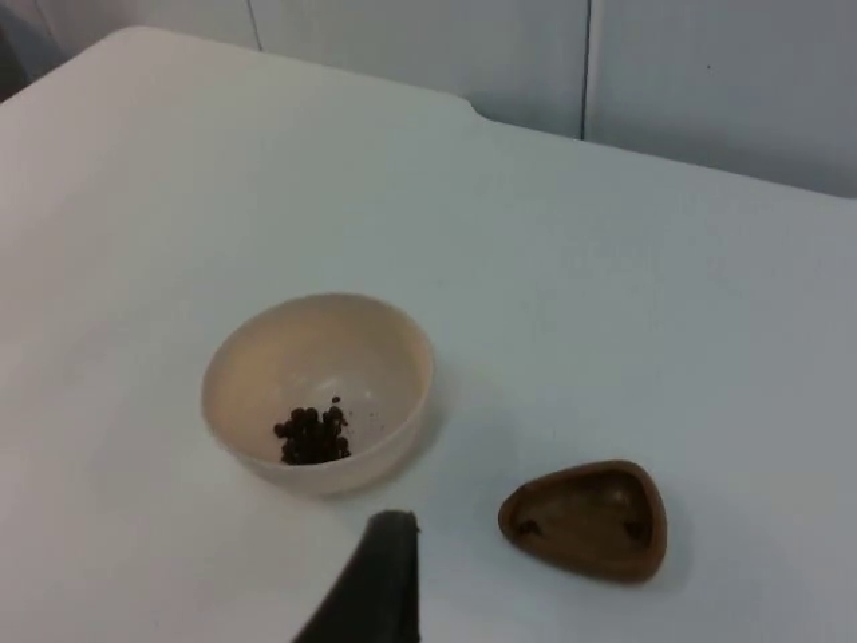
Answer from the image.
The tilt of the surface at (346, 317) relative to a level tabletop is 76°.
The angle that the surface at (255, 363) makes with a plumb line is 18°.
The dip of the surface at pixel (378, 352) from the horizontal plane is 73°.
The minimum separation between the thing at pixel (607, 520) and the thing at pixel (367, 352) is 6.0 cm.
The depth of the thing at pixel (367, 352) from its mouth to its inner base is 6.5 cm.
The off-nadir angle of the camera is 45°.
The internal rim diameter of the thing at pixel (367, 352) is 13.7 cm.
